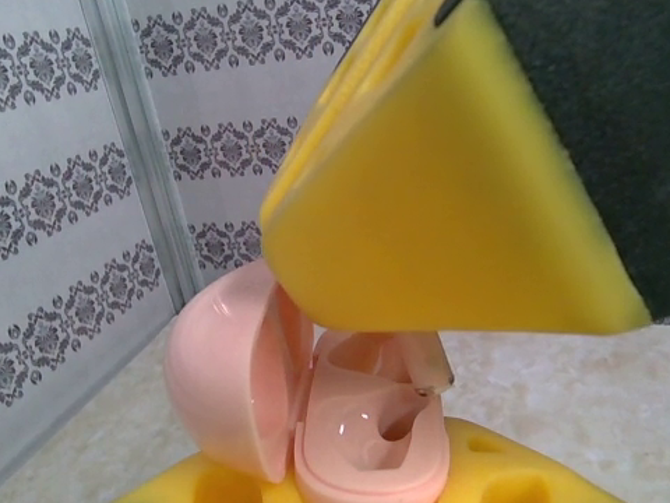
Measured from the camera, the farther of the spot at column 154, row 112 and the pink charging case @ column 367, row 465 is the spot at column 154, row 112.
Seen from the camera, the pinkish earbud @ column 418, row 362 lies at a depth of 81 mm.
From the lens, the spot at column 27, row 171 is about 585 mm away.
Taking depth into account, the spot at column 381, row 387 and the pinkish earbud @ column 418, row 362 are 7 mm apart.
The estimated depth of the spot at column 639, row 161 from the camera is 47 mm.
